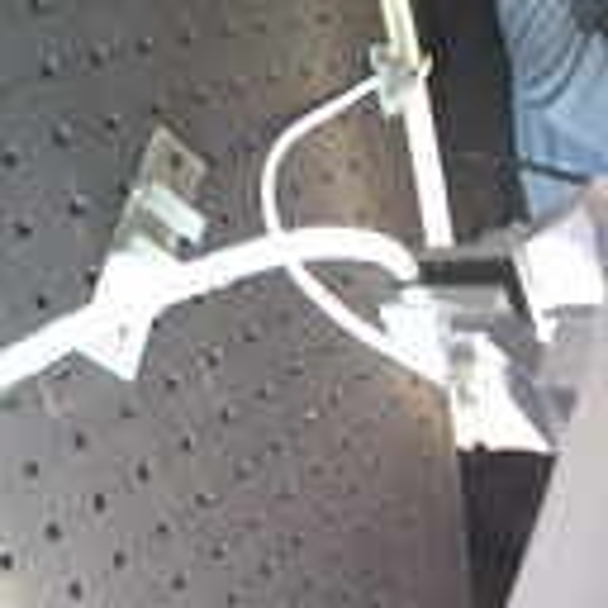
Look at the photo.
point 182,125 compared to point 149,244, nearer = point 149,244
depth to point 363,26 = 32.0 centimeters
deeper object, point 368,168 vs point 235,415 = point 368,168
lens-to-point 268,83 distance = 27.1 centimeters
